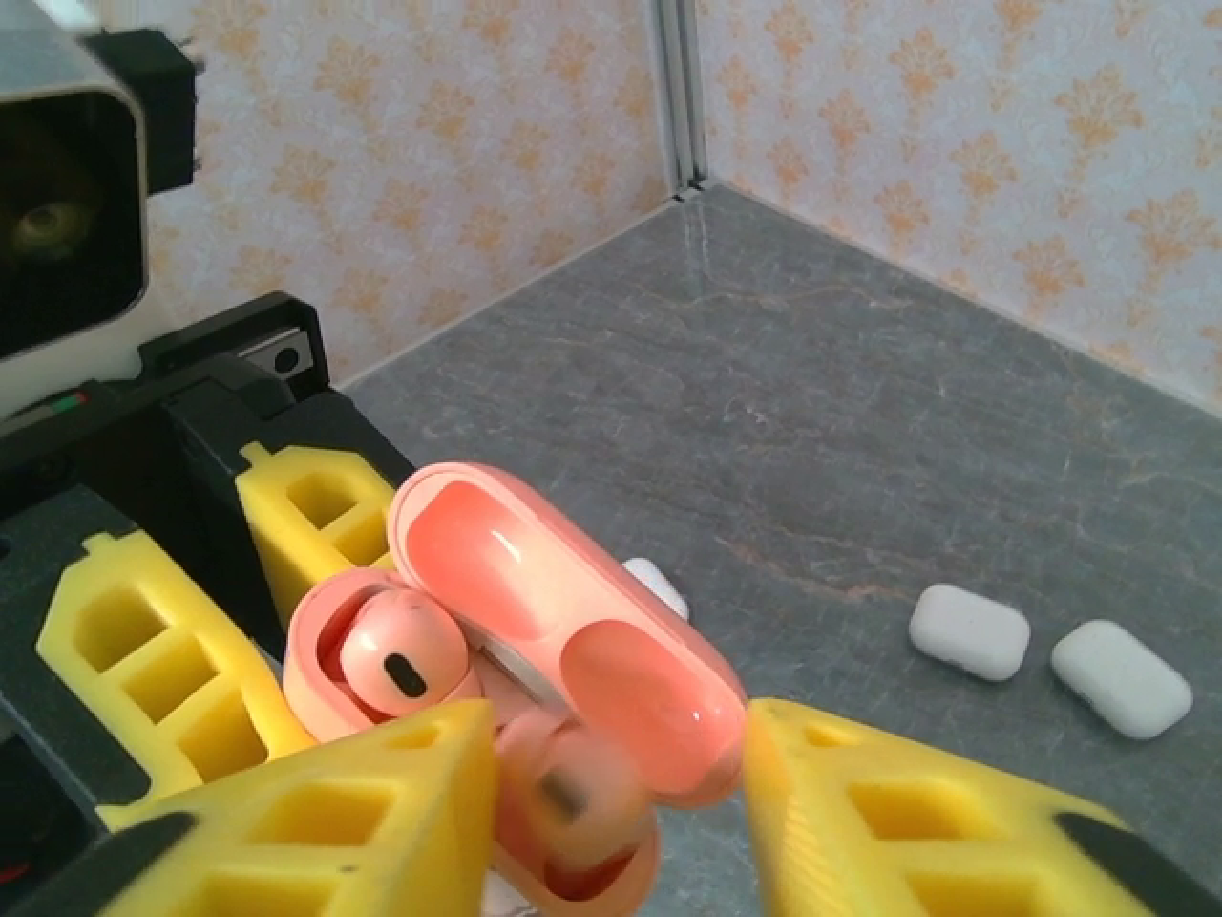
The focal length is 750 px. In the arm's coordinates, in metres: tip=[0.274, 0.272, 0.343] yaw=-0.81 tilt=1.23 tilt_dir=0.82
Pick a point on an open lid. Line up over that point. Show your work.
Open lid: at (564, 621)
Spot straight below the gripper: (628, 751)
Error right in the picture ≈ -0.007 m
Error up in the picture ≈ 0.014 m
Picture right, in the arm's axes = (cos(yaw), sin(yaw)) = (cos(-0.81), sin(-0.81)) = (0.689, -0.724)
Picture up, in the arm's axes = (-sin(yaw), cos(yaw)) = (0.724, 0.689)
Move = error right × picture right + error up × picture up = -0.007 × (0.689, -0.724) + 0.014 × (0.724, 0.689) = (0.005, 0.015) m
Target = tip + move = (0.274, 0.272) + (0.005, 0.015) = (0.279, 0.287) m
Length of the move = √(0.005² + 0.015²) = 0.016 m
Lined up already (within 0.02 m)? 0.016 < 0.02, so yes
